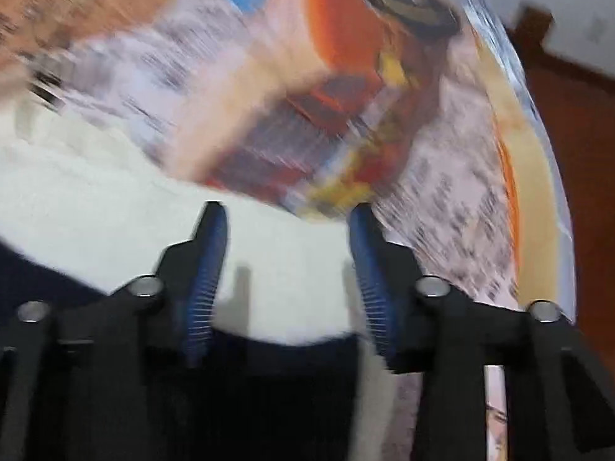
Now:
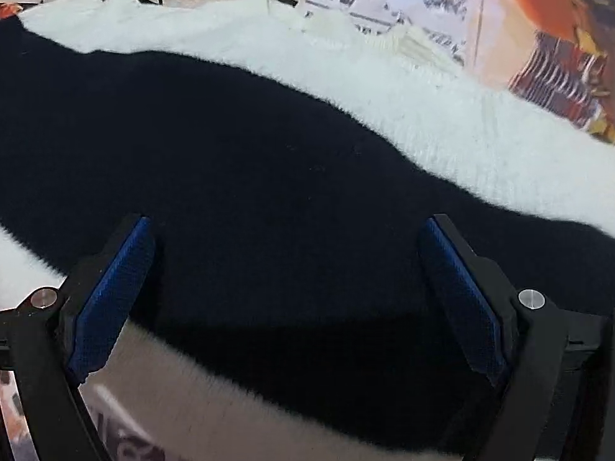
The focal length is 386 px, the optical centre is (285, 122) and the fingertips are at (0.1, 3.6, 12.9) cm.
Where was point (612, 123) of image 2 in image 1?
[365, 178]
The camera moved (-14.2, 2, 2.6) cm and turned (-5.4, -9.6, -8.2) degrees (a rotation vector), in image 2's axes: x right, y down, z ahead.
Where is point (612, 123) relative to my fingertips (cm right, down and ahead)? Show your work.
Match in image 1: (365, 178)
Lens distortion: too large to triangulate
Depth ≈ 18.5 cm
Right of the camera ≈ 21.5 cm
Down from the camera ≈ 0.1 cm
Offset = (right, down, depth) - fingertips = (21.5, 0.1, 18.5) - (0.1, 3.6, 12.9) = (21.4, -3.5, 5.6) cm
Between the fingers? no
